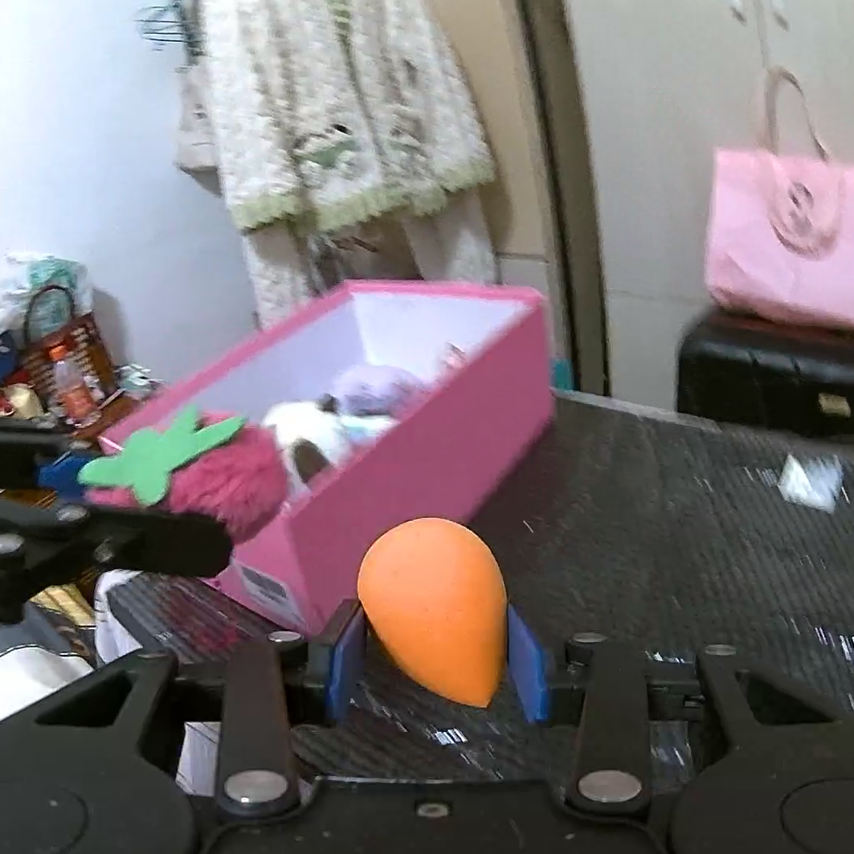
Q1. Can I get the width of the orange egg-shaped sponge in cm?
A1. Looks like 3.3 cm.

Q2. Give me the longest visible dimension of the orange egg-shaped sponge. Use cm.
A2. Roughly 5.0 cm.

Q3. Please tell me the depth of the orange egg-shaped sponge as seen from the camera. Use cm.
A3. 13.5 cm or so.

